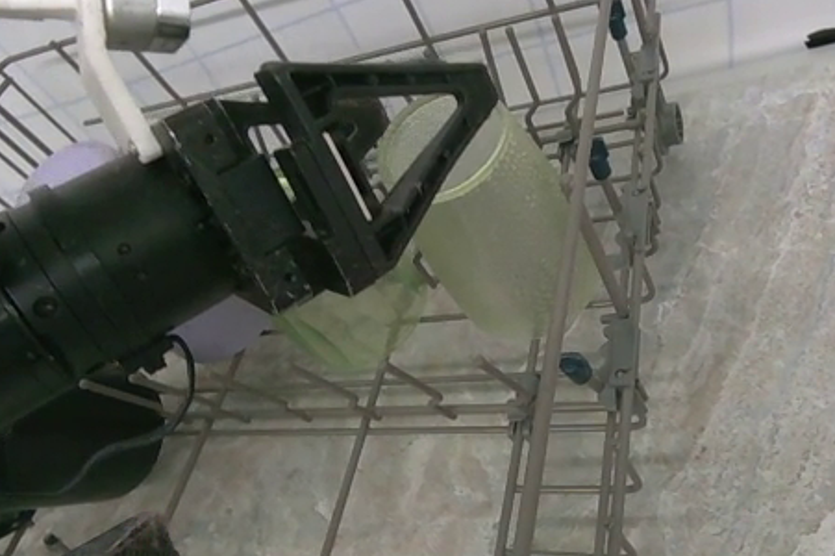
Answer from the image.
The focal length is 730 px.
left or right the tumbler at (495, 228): left
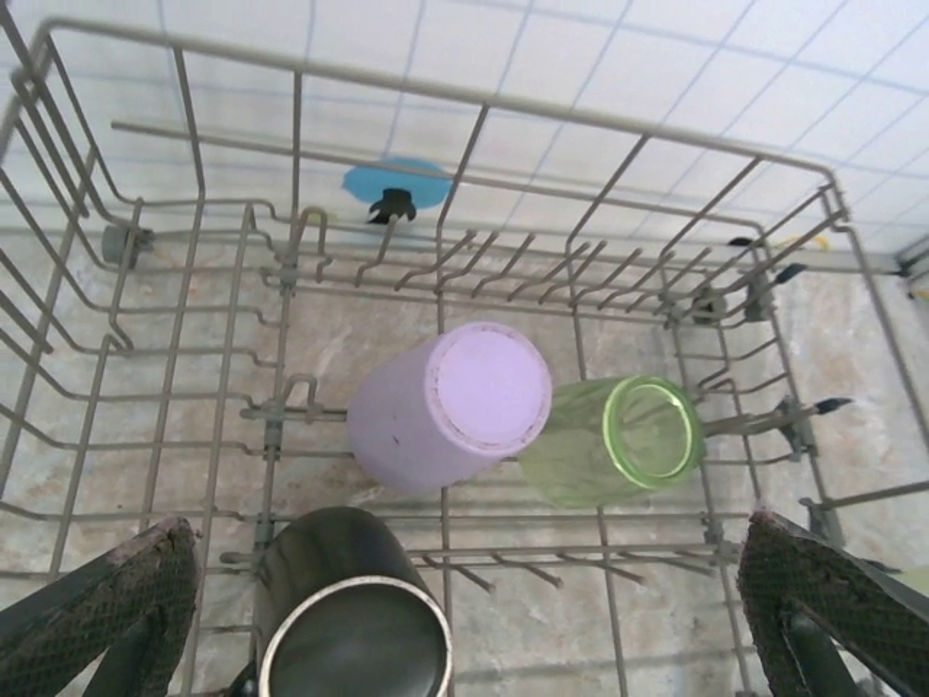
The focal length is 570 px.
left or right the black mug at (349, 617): left
